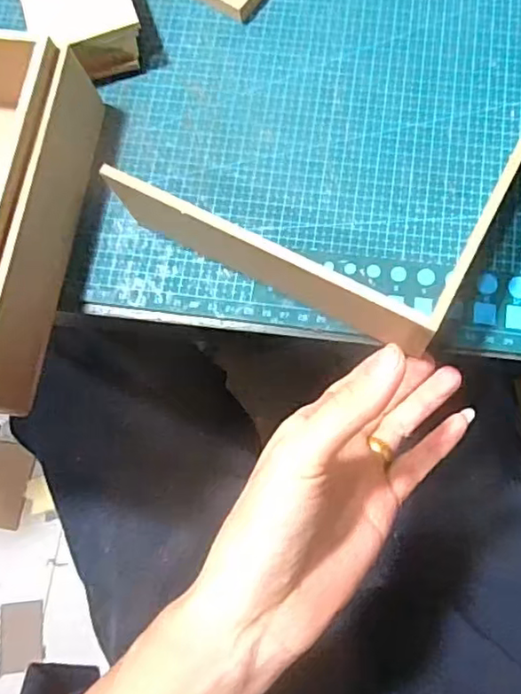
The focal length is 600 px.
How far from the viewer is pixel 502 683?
15.08 inches

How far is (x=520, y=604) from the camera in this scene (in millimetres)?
420

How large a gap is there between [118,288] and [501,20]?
0.926 ft

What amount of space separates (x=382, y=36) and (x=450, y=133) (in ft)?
0.257

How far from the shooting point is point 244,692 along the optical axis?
0.820ft

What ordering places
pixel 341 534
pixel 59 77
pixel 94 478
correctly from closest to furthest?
pixel 341 534
pixel 59 77
pixel 94 478

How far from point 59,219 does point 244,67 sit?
14.5 cm

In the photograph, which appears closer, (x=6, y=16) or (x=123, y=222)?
(x=123, y=222)

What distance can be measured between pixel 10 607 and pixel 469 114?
1114mm

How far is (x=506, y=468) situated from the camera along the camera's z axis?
1.519 ft

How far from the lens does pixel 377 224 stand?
33.2 centimetres

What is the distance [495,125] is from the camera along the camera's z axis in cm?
33.5

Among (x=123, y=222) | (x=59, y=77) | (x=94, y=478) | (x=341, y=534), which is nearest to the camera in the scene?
(x=341, y=534)

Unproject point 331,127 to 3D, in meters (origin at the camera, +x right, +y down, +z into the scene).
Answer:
(0.043, -0.130, 0.349)

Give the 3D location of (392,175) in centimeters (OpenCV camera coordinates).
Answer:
(7.7, -9.9, 33.7)

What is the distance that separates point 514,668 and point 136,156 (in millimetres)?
406

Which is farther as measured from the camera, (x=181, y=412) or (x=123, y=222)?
(x=181, y=412)

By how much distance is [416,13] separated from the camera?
0.359m

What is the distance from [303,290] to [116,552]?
0.273 metres

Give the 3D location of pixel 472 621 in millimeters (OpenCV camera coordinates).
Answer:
(147, 189, 409)

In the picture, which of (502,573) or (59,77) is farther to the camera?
(502,573)

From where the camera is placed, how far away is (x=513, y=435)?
475 mm

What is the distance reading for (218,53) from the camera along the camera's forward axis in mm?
370
